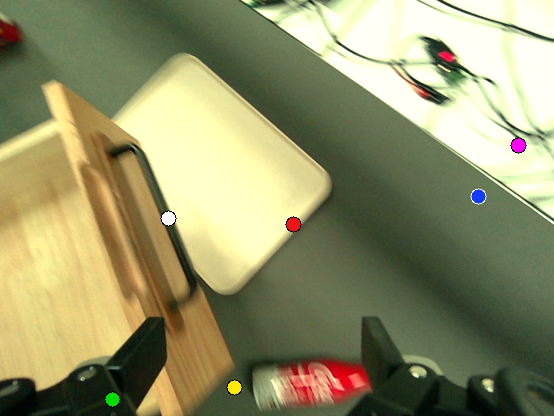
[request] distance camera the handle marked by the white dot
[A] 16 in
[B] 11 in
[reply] B
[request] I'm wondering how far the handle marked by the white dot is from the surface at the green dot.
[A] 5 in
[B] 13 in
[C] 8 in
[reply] C
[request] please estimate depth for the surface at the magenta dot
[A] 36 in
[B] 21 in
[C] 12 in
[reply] B
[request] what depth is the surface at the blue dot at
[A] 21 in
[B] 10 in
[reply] A
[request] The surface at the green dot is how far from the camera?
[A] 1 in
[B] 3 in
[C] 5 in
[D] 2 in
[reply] B
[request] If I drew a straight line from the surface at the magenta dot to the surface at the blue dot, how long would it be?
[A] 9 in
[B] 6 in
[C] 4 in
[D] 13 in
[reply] C
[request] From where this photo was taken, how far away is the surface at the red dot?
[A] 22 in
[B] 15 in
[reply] A
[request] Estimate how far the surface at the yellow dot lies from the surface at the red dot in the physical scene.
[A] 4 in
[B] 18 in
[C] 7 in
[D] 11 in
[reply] D
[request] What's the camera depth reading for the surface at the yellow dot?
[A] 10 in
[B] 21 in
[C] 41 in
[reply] B
